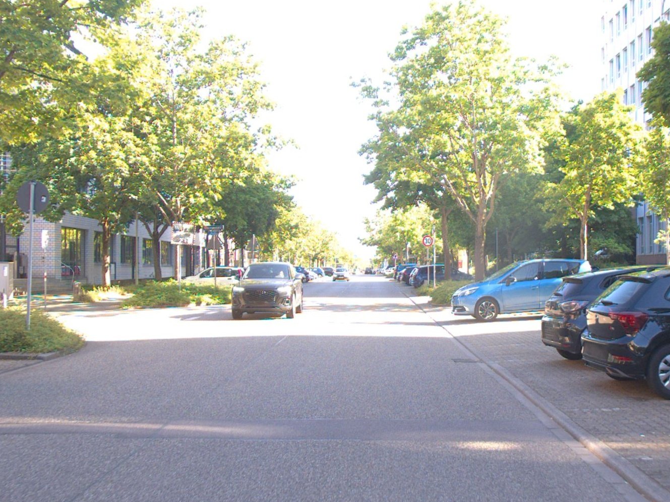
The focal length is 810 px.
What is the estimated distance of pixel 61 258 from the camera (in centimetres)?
4875

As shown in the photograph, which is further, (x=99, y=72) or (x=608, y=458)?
(x=99, y=72)

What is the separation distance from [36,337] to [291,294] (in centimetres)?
1066

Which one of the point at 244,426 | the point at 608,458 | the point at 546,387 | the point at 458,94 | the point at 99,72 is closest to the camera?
the point at 608,458

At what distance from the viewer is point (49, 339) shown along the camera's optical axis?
1543 cm

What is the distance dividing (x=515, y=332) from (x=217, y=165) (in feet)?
69.6

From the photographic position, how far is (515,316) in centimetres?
2401

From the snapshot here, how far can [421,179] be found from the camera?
39.8 m

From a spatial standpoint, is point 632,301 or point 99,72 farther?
point 99,72

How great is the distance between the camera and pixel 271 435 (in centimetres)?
762

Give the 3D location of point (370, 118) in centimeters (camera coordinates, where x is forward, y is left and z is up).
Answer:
(3443, -150, 535)

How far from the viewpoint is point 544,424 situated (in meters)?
8.11

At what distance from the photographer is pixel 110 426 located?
26.7 feet

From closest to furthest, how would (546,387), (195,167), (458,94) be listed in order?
(546,387) → (458,94) → (195,167)

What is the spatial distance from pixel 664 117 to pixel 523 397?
267 inches

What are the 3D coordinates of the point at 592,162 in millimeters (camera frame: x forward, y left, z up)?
(30863, -9937, 3249)

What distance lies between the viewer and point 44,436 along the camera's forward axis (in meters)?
7.83

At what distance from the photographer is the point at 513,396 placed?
9.82 metres

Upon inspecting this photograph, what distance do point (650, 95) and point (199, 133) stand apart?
3007 cm

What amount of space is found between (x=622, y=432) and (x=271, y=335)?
12132mm

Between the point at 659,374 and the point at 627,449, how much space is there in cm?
264

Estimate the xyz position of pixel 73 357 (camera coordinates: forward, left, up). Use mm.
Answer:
(15071, 4701, -1831)

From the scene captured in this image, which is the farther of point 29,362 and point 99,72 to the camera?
point 99,72
